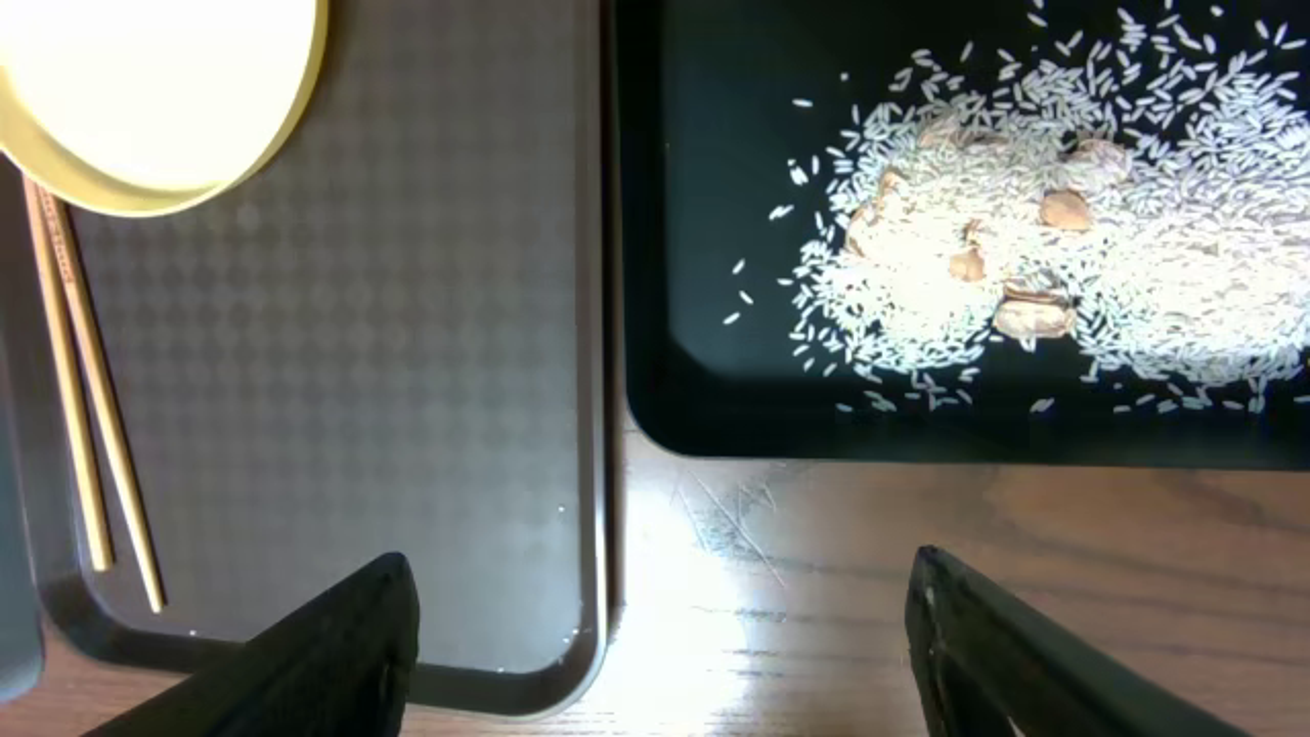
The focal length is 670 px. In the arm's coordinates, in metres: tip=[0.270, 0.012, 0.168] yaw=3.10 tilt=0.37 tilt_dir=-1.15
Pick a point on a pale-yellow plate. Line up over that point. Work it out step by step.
Pale-yellow plate: pixel (156, 89)
Where the gripper would land: (727, 409)
Gap right in the picture ≈ -0.254 m
Gap up in the picture ≈ 0.137 m
Picture right, in the arm's axes = (cos(yaw), sin(yaw)) = (cos(3.10), sin(3.10)) = (-0.999, 0.042)
Picture up, in the arm's axes = (-sin(yaw), cos(yaw)) = (-0.042, -0.999)
Move = gap right × picture right + gap up × picture up = -0.254 × (-0.999, 0.042) + 0.137 × (-0.042, -0.999) = (0.248, -0.148) m
Goal = tip + move = (0.270, 0.012) + (0.248, -0.148) = (0.518, -0.136) m
Length of the move = √(0.248² + (-0.148)²) = 0.289 m
Lined up before moving (within 0.02 m)? 0.289 ≥ 0.02, so no
